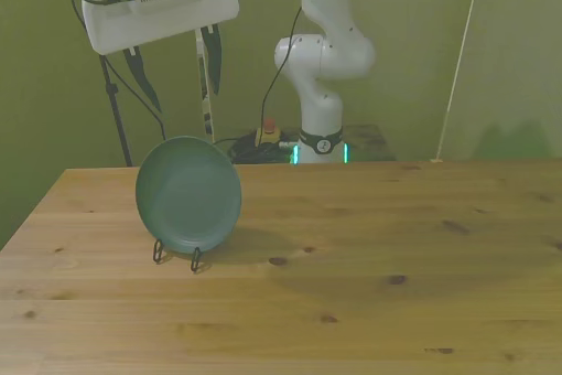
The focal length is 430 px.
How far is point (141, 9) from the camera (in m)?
0.533
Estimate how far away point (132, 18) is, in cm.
53.5
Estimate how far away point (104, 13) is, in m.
0.522
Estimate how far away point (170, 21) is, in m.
0.550
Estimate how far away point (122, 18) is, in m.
0.531
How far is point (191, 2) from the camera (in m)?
0.547
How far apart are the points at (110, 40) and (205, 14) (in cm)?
12.5
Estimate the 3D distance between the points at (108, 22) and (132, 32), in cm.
3.0
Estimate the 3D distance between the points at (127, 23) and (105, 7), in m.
0.030
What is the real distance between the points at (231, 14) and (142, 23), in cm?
11.7
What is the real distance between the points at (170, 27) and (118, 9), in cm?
6.5
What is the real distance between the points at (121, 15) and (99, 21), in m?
0.027
